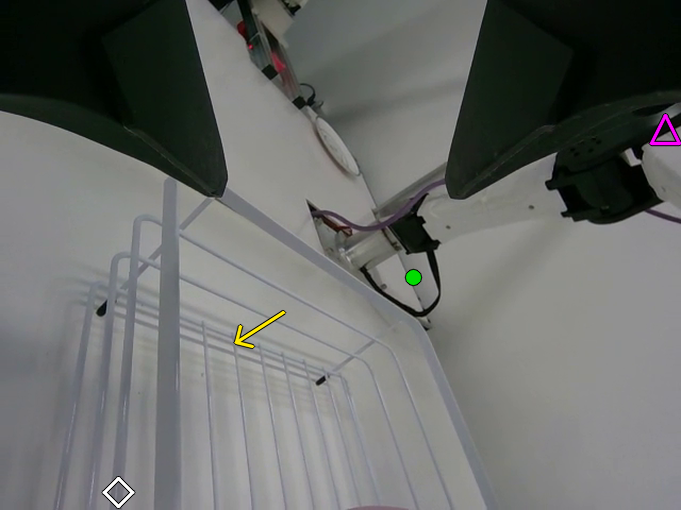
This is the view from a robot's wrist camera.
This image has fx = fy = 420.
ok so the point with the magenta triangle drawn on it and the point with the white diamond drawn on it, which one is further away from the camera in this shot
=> The point with the magenta triangle drawn on it.
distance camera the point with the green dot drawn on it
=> 105.0 centimeters.
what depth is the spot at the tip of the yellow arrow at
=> 36.0 centimeters.
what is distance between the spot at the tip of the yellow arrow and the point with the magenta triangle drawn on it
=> 45.2 centimeters.
